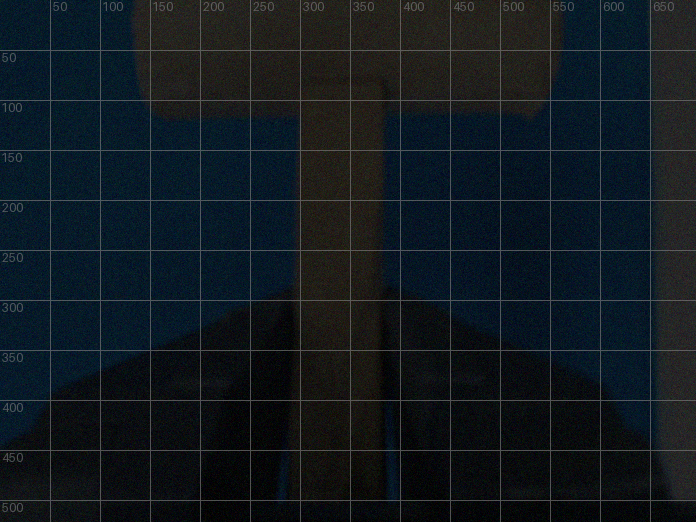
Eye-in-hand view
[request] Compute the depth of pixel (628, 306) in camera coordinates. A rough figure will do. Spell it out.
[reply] Twenty-three centimetres
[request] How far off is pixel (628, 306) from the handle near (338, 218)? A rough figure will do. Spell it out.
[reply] Fourteen centimetres
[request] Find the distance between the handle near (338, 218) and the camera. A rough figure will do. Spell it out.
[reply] Thirteen centimetres
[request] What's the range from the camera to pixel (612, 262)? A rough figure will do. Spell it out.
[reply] Twenty-four centimetres
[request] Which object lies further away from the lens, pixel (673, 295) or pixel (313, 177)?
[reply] Pixel (673, 295)
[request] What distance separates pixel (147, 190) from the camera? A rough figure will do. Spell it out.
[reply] Twenty-seven centimetres
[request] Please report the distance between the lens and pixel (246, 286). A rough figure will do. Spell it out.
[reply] Twenty-five centimetres
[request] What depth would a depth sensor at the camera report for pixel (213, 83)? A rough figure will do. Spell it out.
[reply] Fourteen centimetres
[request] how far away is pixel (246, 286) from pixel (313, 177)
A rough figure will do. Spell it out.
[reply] Twelve centimetres
